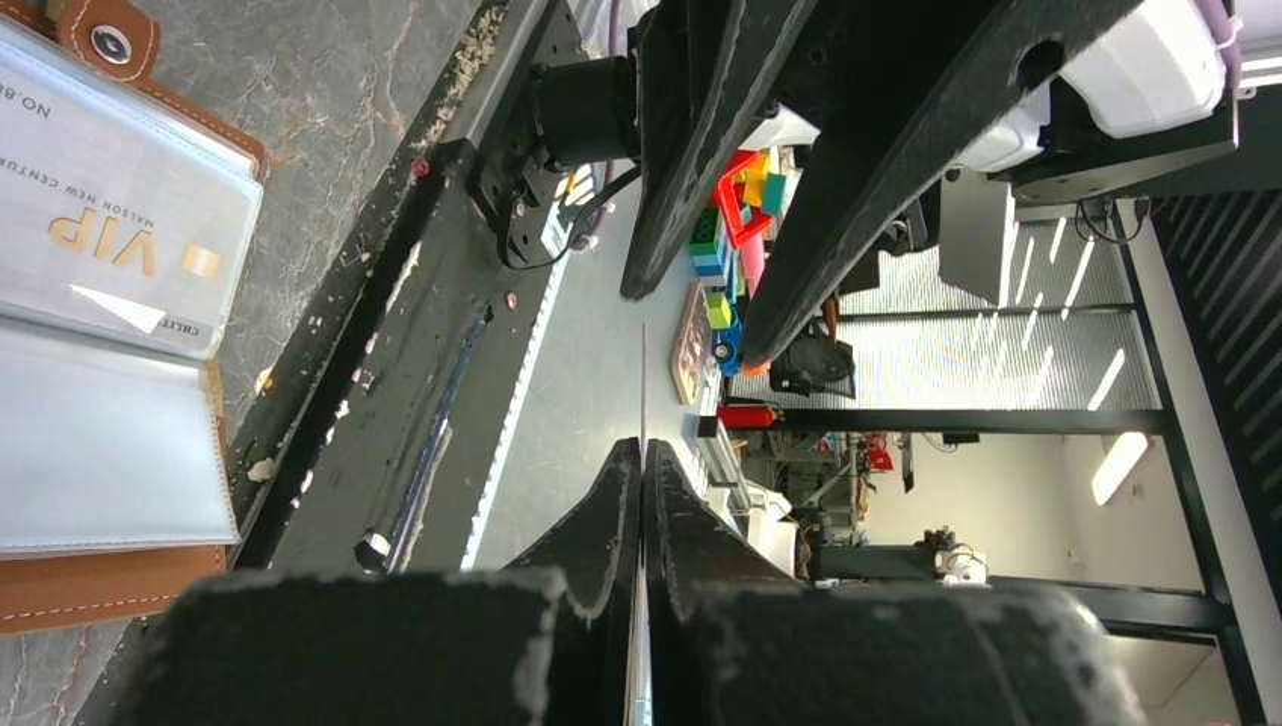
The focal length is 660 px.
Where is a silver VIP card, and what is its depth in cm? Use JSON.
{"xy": [130, 195], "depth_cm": 18.3}
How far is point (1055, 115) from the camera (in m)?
0.407
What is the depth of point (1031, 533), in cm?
375.1
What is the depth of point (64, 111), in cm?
16.7
